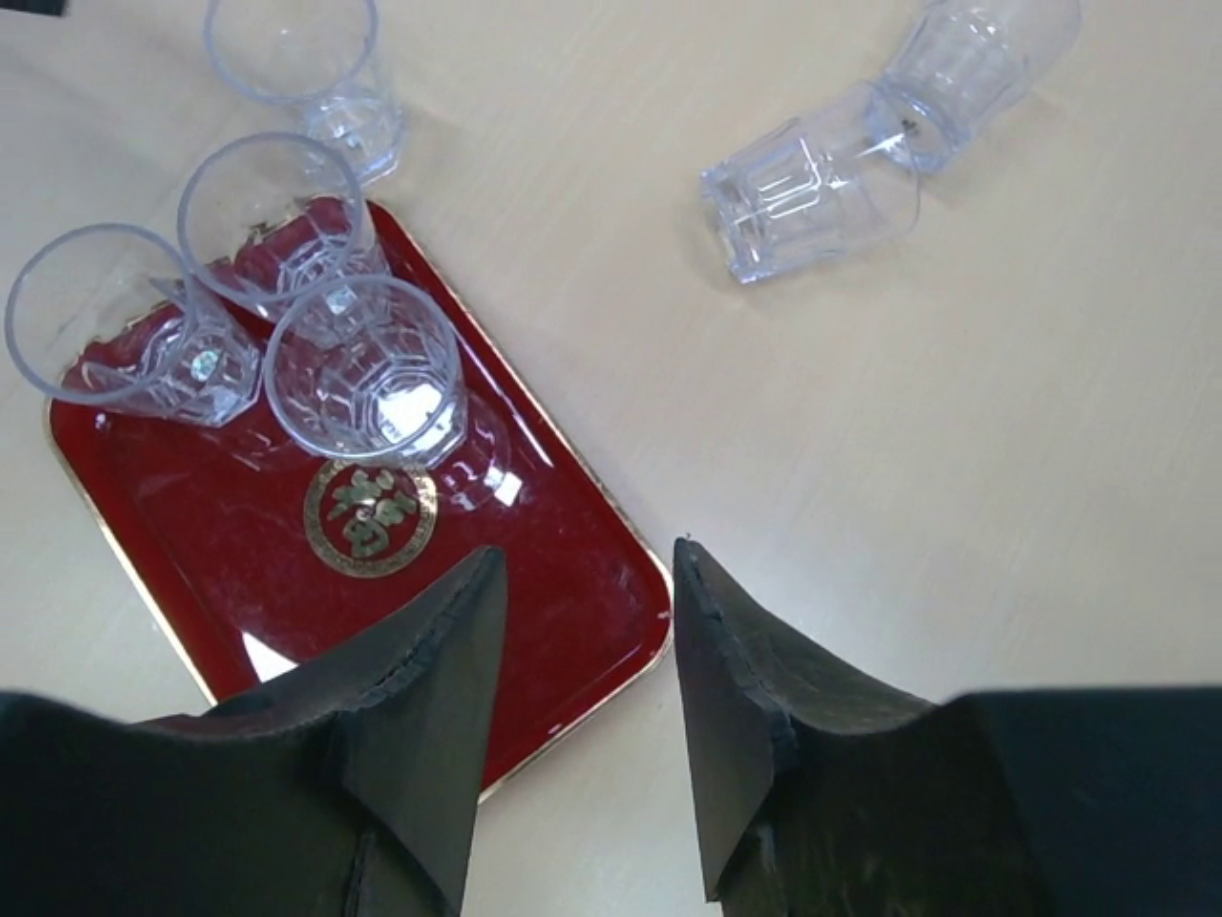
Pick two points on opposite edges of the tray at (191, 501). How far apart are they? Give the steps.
Physical size ≈ 16.7 cm
Edges: (188, 656), (536, 404)
Size in pixels = √((536 − 188)² + (656 − 404)²) = 430 px
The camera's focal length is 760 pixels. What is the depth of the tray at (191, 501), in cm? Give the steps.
Depth = focal length × physical size / size in pixels = 760 × 16.7 / 430 = 29.5 cm
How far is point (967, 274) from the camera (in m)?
0.334
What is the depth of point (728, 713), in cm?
7.6
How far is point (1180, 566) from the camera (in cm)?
31.1
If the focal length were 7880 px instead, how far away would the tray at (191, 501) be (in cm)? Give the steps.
Depth = focal length × physical size / size in pixels = 7880 × 16.7 / 430 = 306.0 cm
